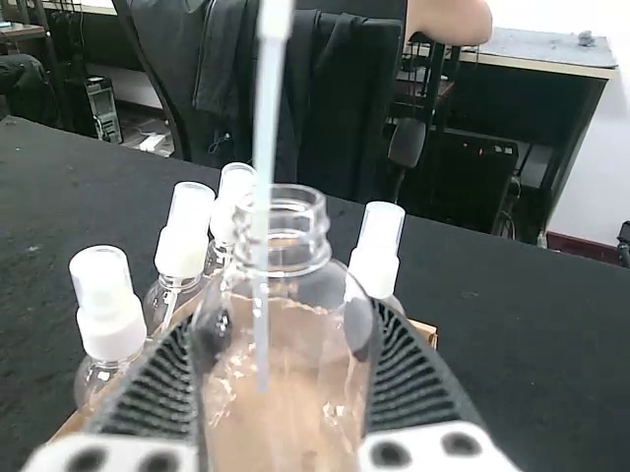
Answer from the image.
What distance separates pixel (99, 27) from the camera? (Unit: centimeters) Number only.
184
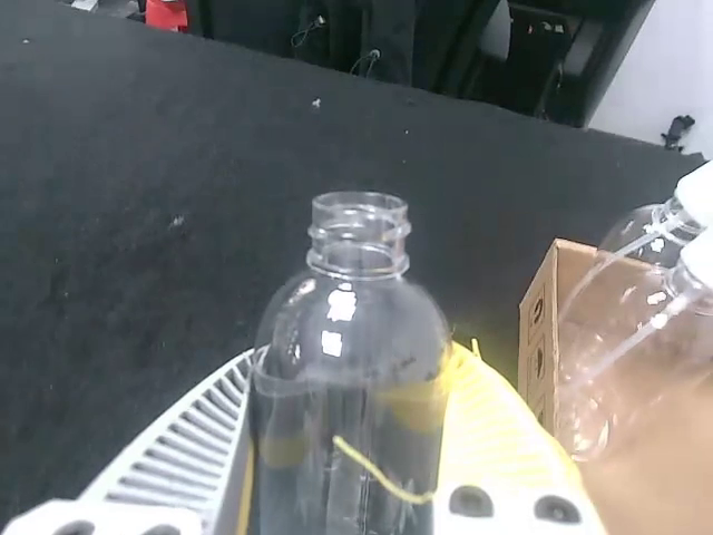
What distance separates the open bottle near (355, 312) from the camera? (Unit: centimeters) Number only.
10
